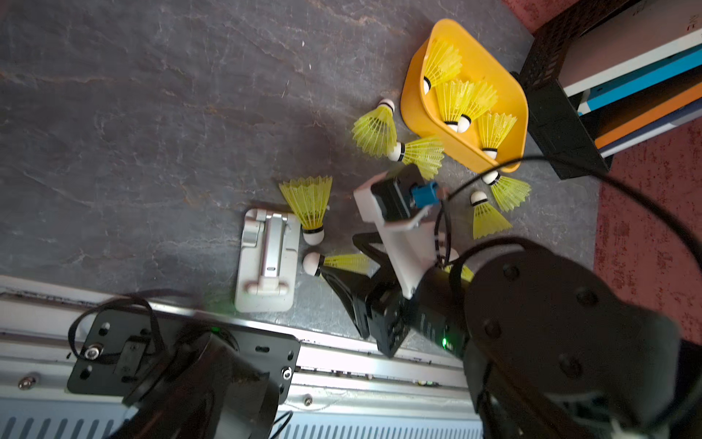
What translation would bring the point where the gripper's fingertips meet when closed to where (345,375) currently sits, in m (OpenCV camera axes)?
(-0.003, 0.153, 0.246)

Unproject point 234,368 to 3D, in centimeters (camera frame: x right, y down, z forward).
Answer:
(-7.7, 9.6, 16.8)

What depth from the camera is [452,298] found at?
19.3 cm

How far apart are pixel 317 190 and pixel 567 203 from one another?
2.272 feet

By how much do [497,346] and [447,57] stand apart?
1.323 feet

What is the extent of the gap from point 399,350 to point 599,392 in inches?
12.15

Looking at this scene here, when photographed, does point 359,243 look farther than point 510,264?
Yes

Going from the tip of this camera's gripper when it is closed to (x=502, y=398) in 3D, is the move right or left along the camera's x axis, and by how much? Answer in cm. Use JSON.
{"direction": "right", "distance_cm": 4.7}

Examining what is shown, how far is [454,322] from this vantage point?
0.184 m

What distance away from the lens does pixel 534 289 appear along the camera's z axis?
0.118 m

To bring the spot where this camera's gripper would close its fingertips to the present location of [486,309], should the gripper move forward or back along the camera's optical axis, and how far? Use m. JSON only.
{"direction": "forward", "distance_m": 0.027}

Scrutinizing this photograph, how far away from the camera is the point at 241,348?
0.271 m

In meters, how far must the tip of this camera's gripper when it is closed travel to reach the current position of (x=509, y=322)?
0.080

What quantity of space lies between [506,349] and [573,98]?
23.72 inches

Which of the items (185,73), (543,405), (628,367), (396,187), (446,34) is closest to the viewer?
(543,405)

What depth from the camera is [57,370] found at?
0.706 ft

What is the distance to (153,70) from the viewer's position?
260 millimetres

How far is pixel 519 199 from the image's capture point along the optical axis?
0.453 m

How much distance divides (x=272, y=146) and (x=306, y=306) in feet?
0.640

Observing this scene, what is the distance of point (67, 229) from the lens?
8.85 inches

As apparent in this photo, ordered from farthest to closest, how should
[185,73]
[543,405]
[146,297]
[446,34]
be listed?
[446,34], [185,73], [146,297], [543,405]

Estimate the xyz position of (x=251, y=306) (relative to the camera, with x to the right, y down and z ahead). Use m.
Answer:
(-0.108, 0.093, 0.276)

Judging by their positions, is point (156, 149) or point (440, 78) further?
point (440, 78)

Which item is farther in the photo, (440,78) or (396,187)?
(440,78)

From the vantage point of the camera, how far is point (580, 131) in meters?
0.505

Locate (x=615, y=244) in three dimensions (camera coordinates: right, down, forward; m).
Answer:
(0.756, 0.069, 0.693)

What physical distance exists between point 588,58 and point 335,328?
24.96 inches
